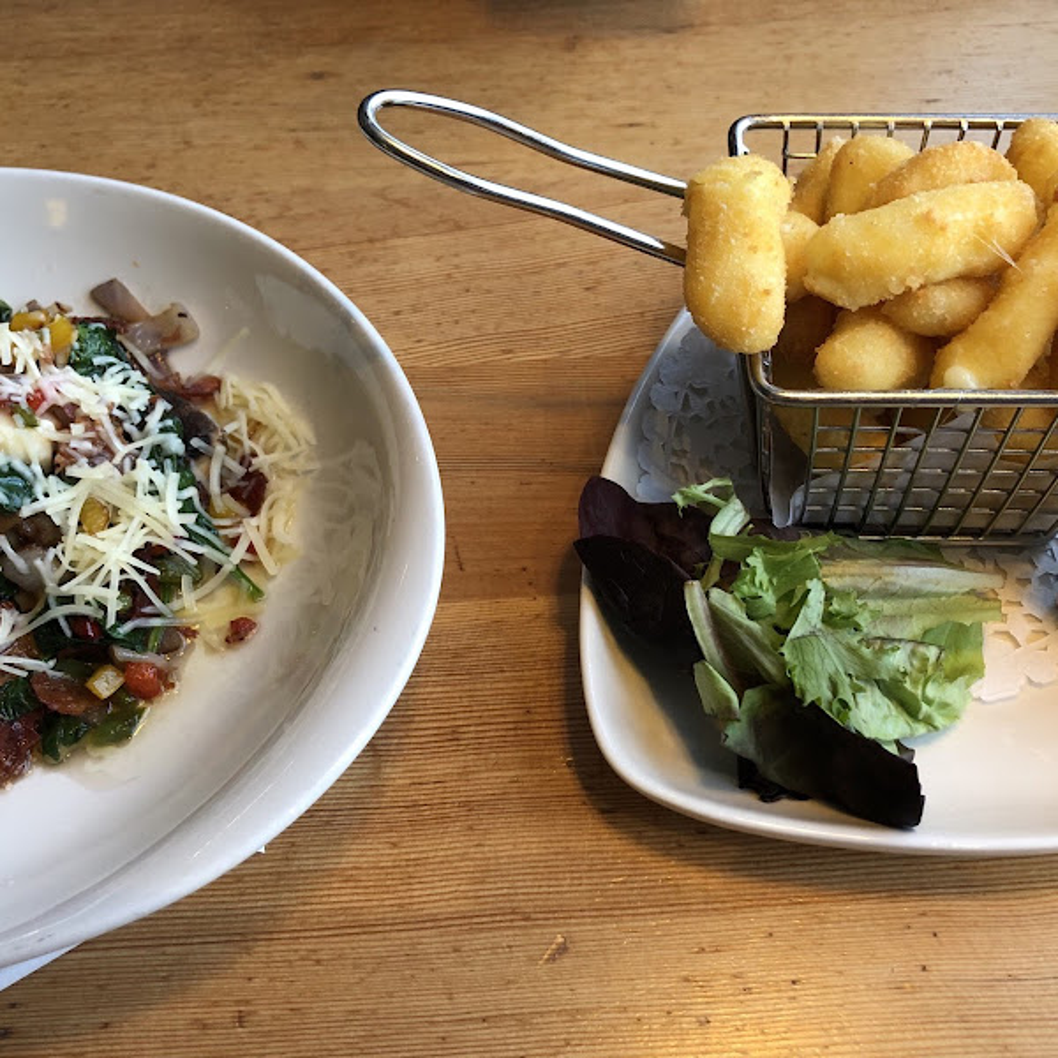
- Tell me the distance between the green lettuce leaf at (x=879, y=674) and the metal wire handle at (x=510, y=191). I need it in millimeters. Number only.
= 175
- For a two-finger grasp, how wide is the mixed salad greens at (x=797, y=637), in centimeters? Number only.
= 8
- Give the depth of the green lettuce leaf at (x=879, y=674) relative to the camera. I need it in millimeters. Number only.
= 432
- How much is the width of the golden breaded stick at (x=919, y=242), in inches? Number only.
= 1
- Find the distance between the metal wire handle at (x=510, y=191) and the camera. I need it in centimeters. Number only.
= 45
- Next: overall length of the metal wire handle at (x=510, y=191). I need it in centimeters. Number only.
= 10
